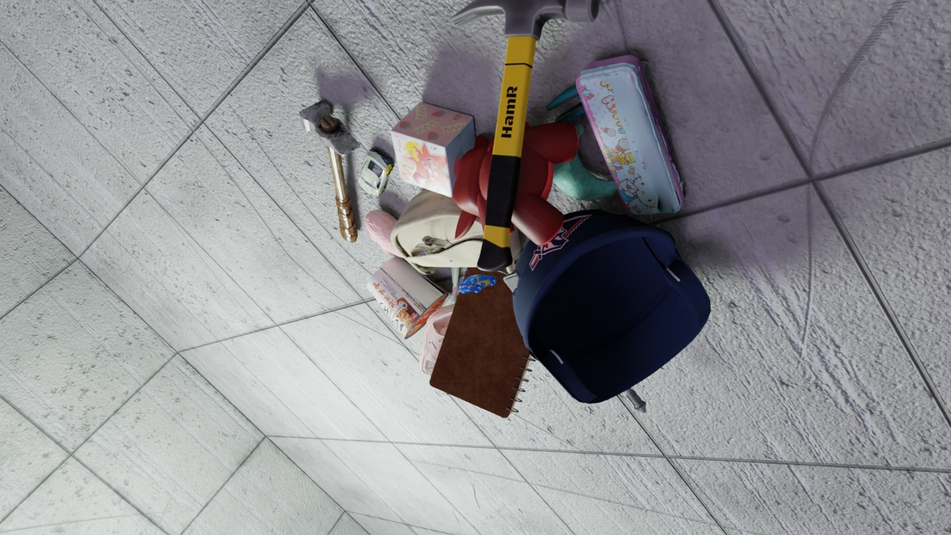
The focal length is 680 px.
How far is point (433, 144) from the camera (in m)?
0.942
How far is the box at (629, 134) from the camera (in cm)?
80.5
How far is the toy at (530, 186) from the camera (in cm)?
88.4
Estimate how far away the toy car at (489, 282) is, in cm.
108.2
